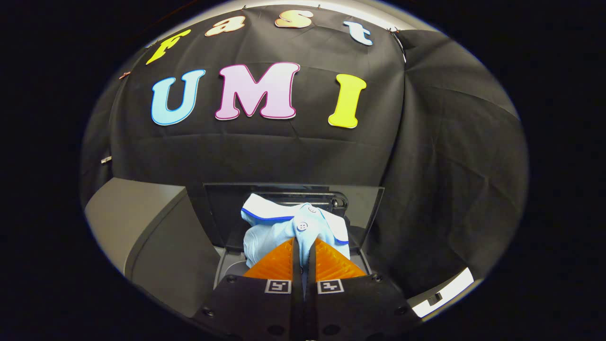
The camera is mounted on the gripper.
What's the camera depth reading for the spot at x=178, y=147?
A. 15 cm
B. 29 cm
C. 55 cm
D. 104 cm
-> C.
Which is farther from the spot the photo was taken from, the washing machine at x=227, y=265 or the spot at x=419, y=190?
A. the spot at x=419, y=190
B. the washing machine at x=227, y=265
-> A.
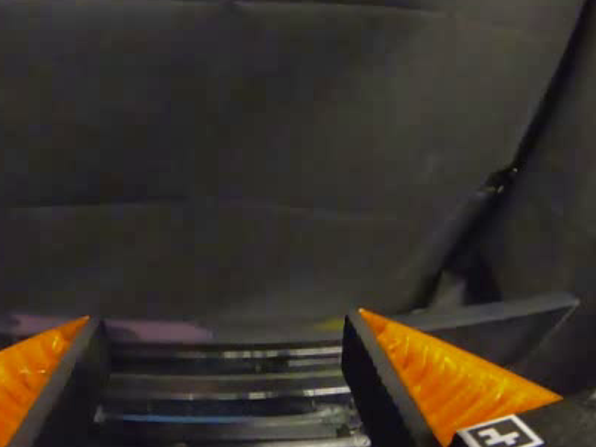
What's the camera depth reading for the spot at x=0, y=66?
A. 46 cm
B. 15 cm
C. 26 cm
-> A.
Which is farther from the spot the photo was taken from, the spot at x=247, y=269 or the spot at x=195, y=45?
A. the spot at x=247, y=269
B. the spot at x=195, y=45
-> A.
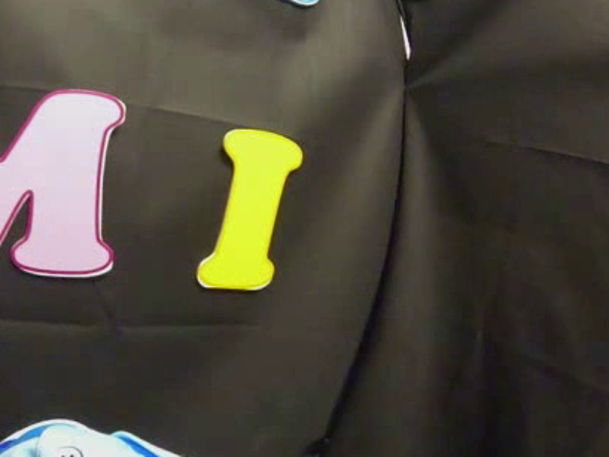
What's the camera depth reading for the black cloth wall at x=8, y=374?
A. 285 cm
B. 58 cm
C. 98 cm
D. 167 cm
-> B.
Which is farther from the spot the photo was taken from, the spot at x=255, y=313 or the spot at x=368, y=210?
A. the spot at x=255, y=313
B. the spot at x=368, y=210
-> B.
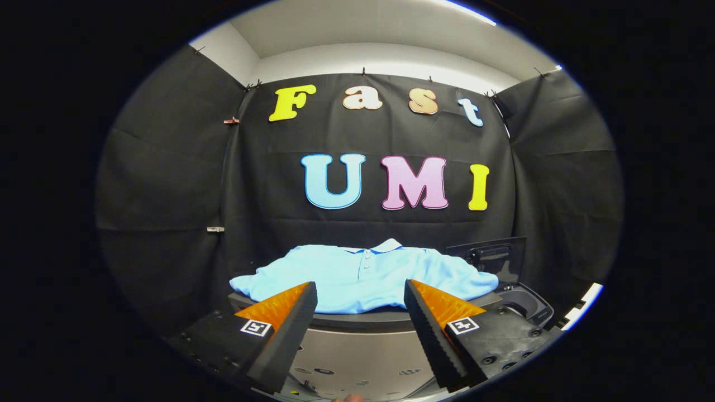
What's the camera depth reading for the spot at x=254, y=177?
A. 87 cm
B. 41 cm
-> A.
Which is farther from the spot the photo was taken from, the spot at x=424, y=331 or the spot at x=303, y=211?
A. the spot at x=303, y=211
B. the spot at x=424, y=331
-> A.
